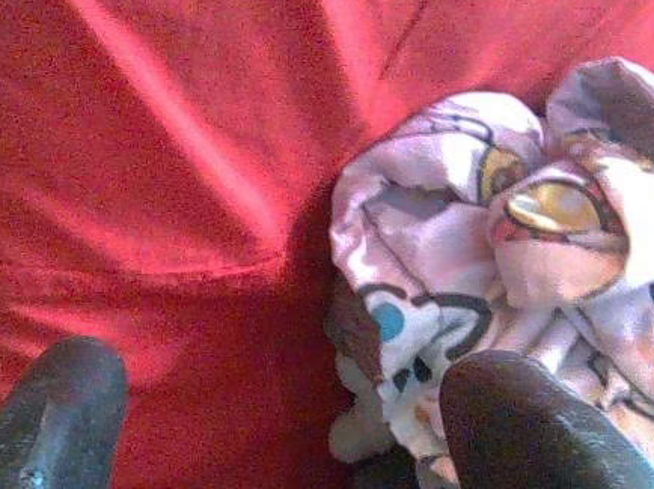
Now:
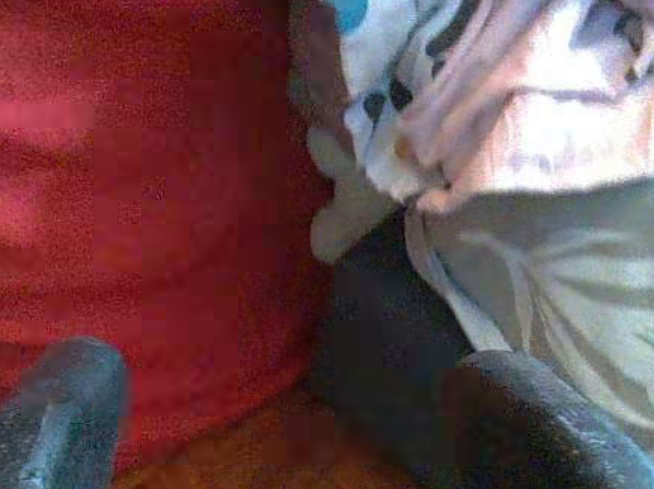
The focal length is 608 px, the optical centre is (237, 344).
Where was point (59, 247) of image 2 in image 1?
[125, 456]
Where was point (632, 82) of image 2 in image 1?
[600, 409]
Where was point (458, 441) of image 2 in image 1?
on the gripper
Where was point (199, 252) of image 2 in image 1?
[236, 456]
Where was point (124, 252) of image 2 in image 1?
[176, 458]
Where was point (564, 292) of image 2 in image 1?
out of view
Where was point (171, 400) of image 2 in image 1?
out of view
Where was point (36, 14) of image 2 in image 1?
[150, 303]
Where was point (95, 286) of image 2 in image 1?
[147, 486]
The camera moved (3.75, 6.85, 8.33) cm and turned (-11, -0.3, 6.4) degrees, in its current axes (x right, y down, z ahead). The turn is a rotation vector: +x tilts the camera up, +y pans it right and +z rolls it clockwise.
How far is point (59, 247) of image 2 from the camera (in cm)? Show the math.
Same point in image 1: (125, 456)
Lens distortion: small
Without the rotation = (125, 456) rotated by (11, 0.3, -6.4) degrees = (137, 350)
Shift in y = 350 − 247 = 103 px
Pixels from centre = 350 − 344 = 6 px
Depth = (focal length × move down − pixels from centre × move ahead) ÷ shift = (608 × 6.85 − 6 × 8.33) ÷ 103 = (4164.8 − 49.98) ÷ 103 = 4114.82 ÷ 103 = 39.9 cm
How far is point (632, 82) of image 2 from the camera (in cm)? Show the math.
Same point in image 1: (600, 409)
Lens distortion: too large to triangulate
Estimated depth ≈ 27.9 cm
